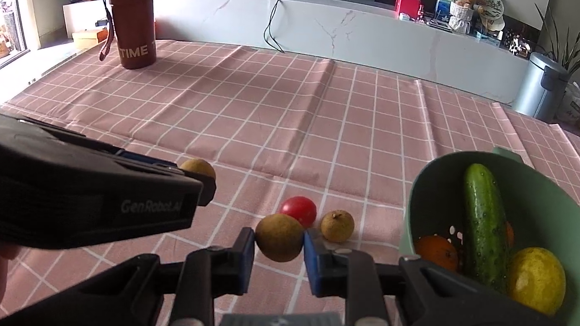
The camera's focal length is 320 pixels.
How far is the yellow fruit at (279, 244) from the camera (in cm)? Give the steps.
Physical size: about 2.1 cm
Endpoints: (279, 213), (279, 262)
Size in pixels = 262 - 213 = 49 px
Distance from the camera = focal length * physical size / size in pixels = 320 * 2.1 / 49 = 13.7 cm
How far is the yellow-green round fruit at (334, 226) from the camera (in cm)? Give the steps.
Physical size: about 2.7 cm
Endpoints: (320, 226), (354, 226)
Size in pixels = 354 - 320 = 34 px
Distance from the camera = focal length * physical size / size in pixels = 320 * 2.7 / 34 = 25.4 cm
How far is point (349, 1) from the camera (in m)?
1.64
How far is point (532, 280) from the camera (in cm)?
15.5
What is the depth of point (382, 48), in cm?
153.6
